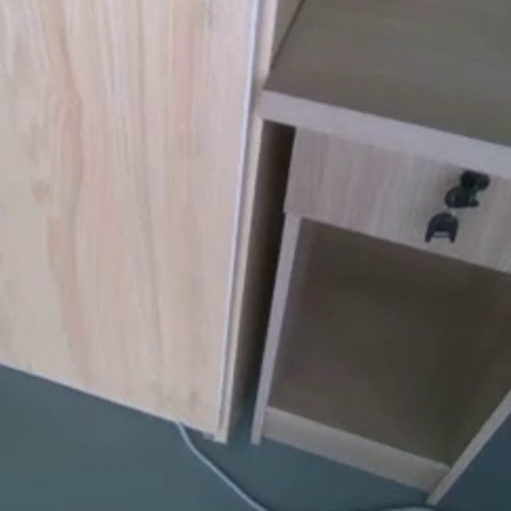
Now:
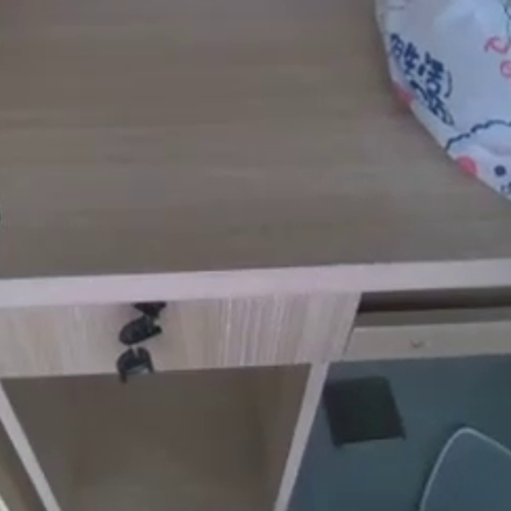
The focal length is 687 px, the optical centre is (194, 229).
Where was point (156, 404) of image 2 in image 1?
[365, 340]
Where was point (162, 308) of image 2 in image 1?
[484, 186]
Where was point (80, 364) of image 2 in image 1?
[384, 227]
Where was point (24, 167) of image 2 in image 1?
[400, 47]
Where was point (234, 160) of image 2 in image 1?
out of view
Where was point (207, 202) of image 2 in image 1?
out of view
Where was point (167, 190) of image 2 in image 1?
out of view
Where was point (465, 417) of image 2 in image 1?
out of view
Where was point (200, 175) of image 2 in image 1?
out of view
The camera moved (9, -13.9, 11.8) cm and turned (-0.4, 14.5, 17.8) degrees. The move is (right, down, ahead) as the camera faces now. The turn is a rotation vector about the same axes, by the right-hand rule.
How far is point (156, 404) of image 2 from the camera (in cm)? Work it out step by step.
In image 1: (365, 340)
Lens distortion: small
Corrected for the turn = (365, 340) rotated by (0.4, -14.5, -17.8) degrees = (214, 302)
Disparity in y = 302 − 404 = -102 px
Pixels from centre = 302 − 229 = 73 px
Depth = (focal length × move down − pixels from centre × move ahead) / disparity = (687 × (-13.9) − 73 × 11.8) / (-102) = (-9549.3 − 861.4) / (-102) = -10410.7 / (-102) = 102.1 cm
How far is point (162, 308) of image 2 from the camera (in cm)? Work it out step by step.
In image 1: (484, 186)
Lens distortion: small
Corrected for the turn = (484, 186) rotated by (0.4, -14.5, -17.8) degrees = (273, 129)
Disparity in y = 129 − 308 = -179 px
Pixels from centre = 129 − 229 = -100 px
Depth = (focal length × move down − pixels from centre × move ahead) / disparity = (687 × (-13.9) − (-100) × 11.8) / (-179) = (-9549.3 − (-1180)) / (-179) = -8369.3 / (-179) = 46.8 cm
